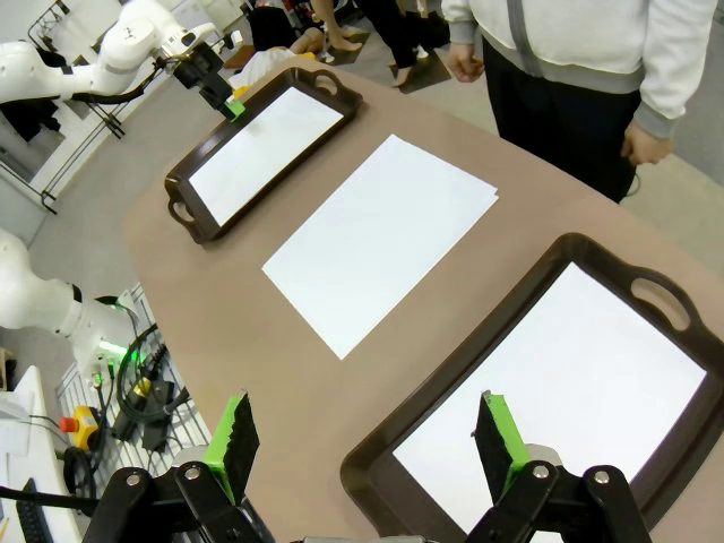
[request] Compare point [448, 282] with point [317, 152]: which one is closer to the camera?
[reply] point [448, 282]
[request] What's the depth of point [180, 499] in this frame (centimetres)?
[reply] 8.6 cm
[request] Estimate the distance that separates point [378, 525] and point [379, 137]. Measure in centimetres.
[reply] 56.3 cm
[request] What depth would a depth sensor at the camera report for point [188, 192] (centimetres)?
[reply] 77.5 cm
[request] Work out whether point [77, 216] or point [379, 137] is the more distant one.
[reply] point [77, 216]
[request] What distance separates point [378, 525] from the camera (centimetres)?
[reply] 37.1 cm
[request] how far is point [188, 192] from point [317, 152] in real life
Measure in centimetres.
[reply] 29.7 cm
